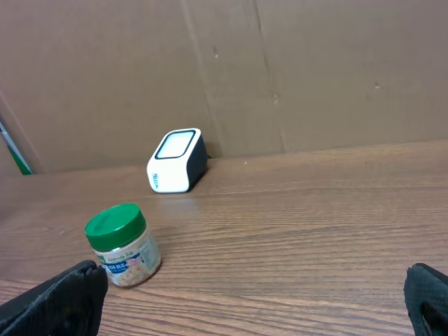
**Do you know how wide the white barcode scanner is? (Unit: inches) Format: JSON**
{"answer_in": 4.6}

